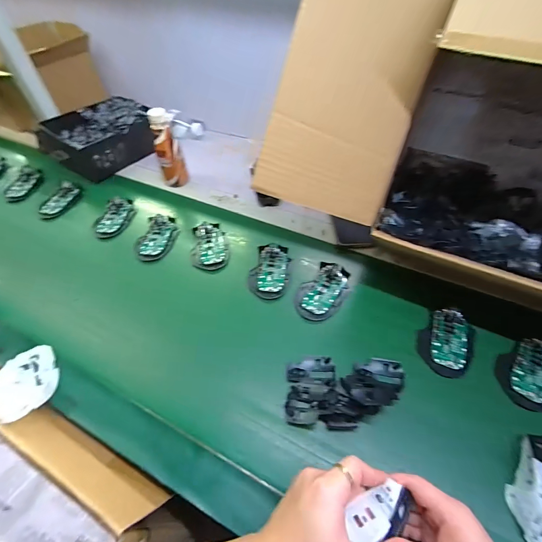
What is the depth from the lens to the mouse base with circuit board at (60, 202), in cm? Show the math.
Edge pixels: (76, 183), (42, 219)
Actual size parallel to the image plane ≈ 11.2 cm
Apparent size = √((76 − 42)² + (219 − 183)²) = 50 px
Focal length ≈ 310 px
Distance from the camera = focal length × actual size ÷ apparent size = 310 × 11.2 ÷ 50 = 69.4 cm
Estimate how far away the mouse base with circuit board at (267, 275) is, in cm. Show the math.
Edge pixels: (269, 244), (269, 300)
Actual size parallel to the image plane ≈ 10.2 cm
Apparent size = 300 − 244 = 56 px
Distance from the camera = focal length × actual size ÷ apparent size = 310 × 10.2 ÷ 56 = 56.5 cm
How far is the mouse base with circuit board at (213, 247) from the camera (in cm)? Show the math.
Edge pixels: (210, 222), (210, 271)
Actual size parallel to the image plane ≈ 9.5 cm
Apparent size = 271 − 222 = 49 px
Distance from the camera = focal length × actual size ÷ apparent size = 310 × 9.5 ÷ 49 = 60.1 cm
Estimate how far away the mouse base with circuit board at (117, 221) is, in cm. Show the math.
Edge pixels: (128, 199), (101, 239)
Actual size parallel to the image plane ≈ 10.5 cm
Apparent size = √((128 − 101)² + (239 − 199)²) = 48 px
Distance from the camera = focal length × actual size ÷ apparent size = 310 × 10.5 ÷ 48 = 67.8 cm
